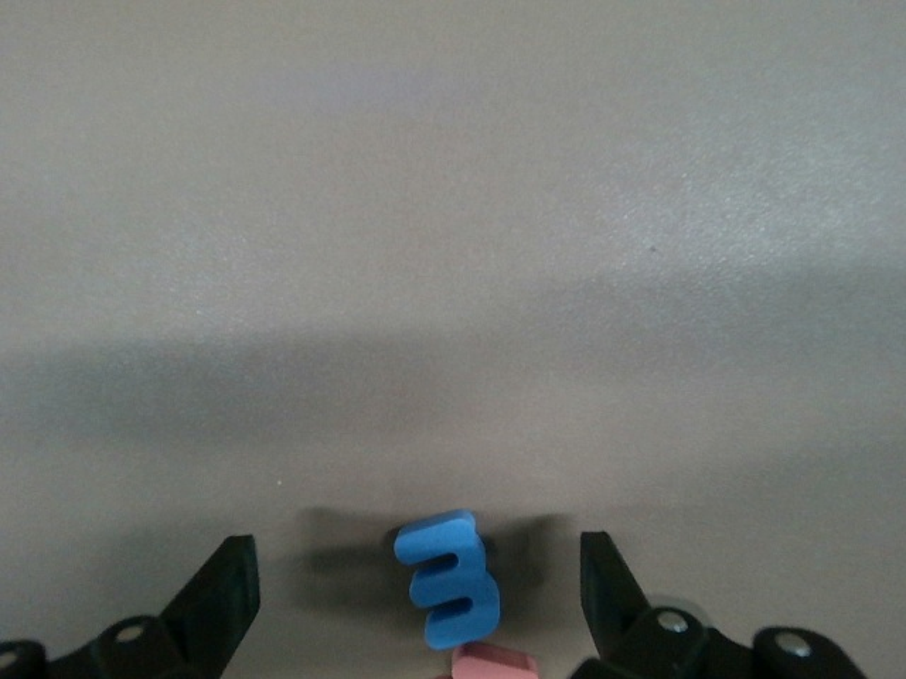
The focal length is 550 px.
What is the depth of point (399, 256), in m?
0.160
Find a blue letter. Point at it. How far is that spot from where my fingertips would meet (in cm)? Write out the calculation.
Where the fingertips would meet: at (419, 541), depth ≈ 16.4 cm
Blue letter: at (449, 580), depth ≈ 15.9 cm
Forward = object depth − fingertip depth = 15.9 − 16.4 = -0.5 cm
Right of the fingertips ≈ 0.9 cm
Down from the fingertips ≈ 1.0 cm
Distance = √(forward² + right² + down²) = √((-0.5)² + 0.9² + 1.0²) = 1.4 cm
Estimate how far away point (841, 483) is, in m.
0.160
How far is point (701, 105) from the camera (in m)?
0.154
